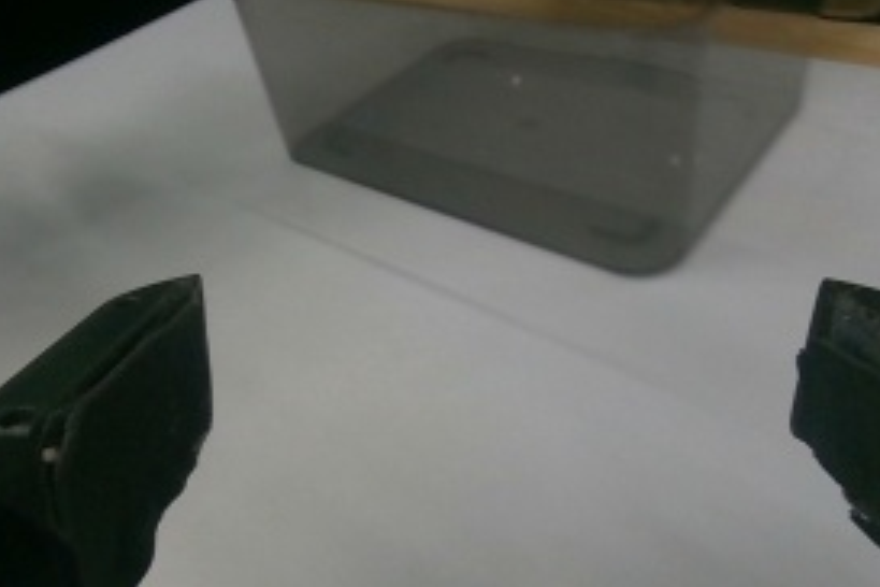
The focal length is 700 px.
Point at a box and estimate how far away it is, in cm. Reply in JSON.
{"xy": [565, 114], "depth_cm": 24.3}
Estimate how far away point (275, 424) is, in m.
0.245
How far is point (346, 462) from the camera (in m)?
0.228
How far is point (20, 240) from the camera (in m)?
0.367
